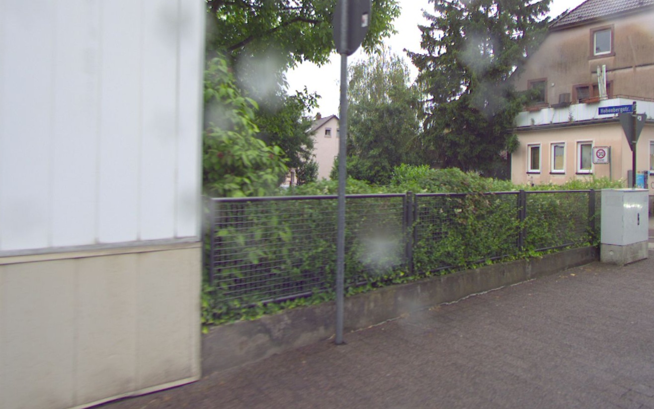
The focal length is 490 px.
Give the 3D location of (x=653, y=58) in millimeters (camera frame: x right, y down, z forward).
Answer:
(16176, -6958, 24265)

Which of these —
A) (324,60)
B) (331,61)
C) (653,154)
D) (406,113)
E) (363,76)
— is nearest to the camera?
(324,60)

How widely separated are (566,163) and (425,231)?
20631mm

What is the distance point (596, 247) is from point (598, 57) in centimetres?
2261

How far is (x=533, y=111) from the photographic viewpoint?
24635 mm

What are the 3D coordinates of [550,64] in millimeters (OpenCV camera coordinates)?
(12903, -7783, 28194)

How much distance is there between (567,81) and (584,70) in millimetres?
1007

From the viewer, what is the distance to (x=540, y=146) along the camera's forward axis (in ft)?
81.1

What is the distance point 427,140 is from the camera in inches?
1113

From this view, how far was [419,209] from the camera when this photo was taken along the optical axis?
517 centimetres

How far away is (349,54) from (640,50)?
86.7 feet

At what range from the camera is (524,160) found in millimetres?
25290

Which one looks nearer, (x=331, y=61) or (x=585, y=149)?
(x=331, y=61)

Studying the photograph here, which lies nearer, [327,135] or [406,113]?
[406,113]

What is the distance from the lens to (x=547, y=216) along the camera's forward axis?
7087mm

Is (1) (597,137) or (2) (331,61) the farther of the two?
(1) (597,137)

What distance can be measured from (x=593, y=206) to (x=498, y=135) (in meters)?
20.1

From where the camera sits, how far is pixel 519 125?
2555 centimetres

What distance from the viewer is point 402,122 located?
136 feet

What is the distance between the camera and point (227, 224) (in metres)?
4.57

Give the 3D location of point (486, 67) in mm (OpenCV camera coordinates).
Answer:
(8523, -7041, 26046)

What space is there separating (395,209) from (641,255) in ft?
17.2

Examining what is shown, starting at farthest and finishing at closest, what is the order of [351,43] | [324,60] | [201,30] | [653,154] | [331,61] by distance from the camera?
[653,154], [331,61], [324,60], [351,43], [201,30]
